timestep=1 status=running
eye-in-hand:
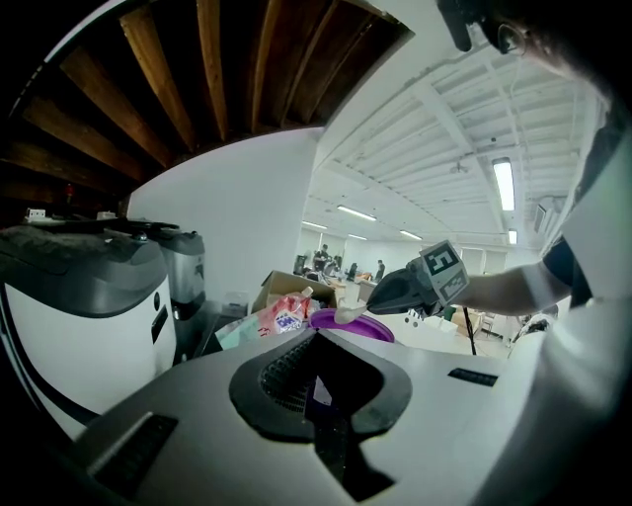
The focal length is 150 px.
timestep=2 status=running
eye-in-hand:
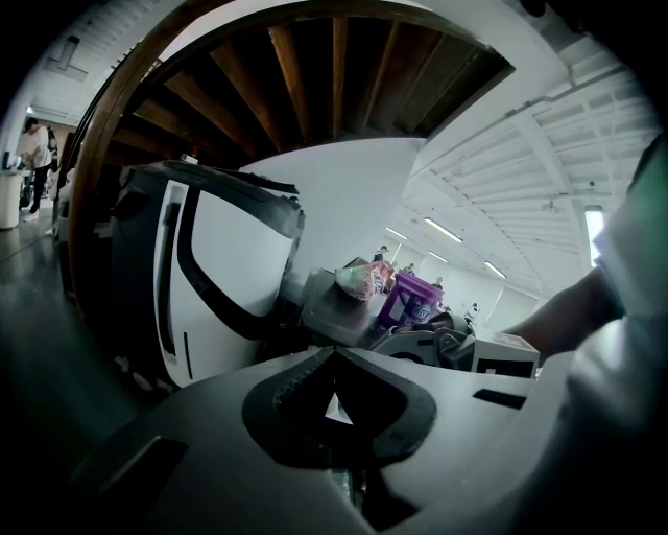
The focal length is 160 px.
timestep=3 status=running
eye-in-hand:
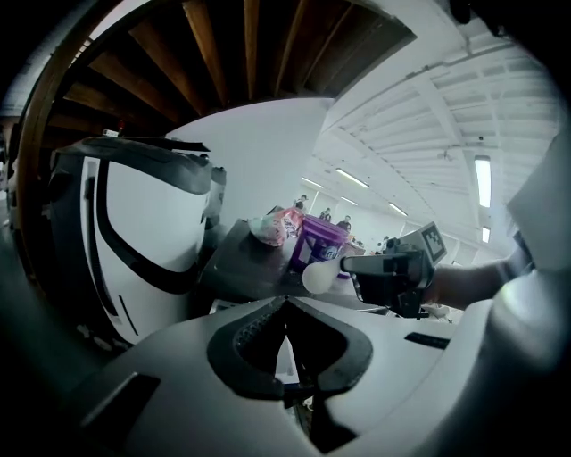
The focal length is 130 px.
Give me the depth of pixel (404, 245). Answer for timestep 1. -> 5407 millimeters.
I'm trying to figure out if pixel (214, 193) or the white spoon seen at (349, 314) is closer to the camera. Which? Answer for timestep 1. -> The white spoon seen at (349, 314).
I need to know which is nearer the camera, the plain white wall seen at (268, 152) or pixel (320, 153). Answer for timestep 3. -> The plain white wall seen at (268, 152).
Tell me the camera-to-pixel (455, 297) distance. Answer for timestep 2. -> 4734 millimeters.
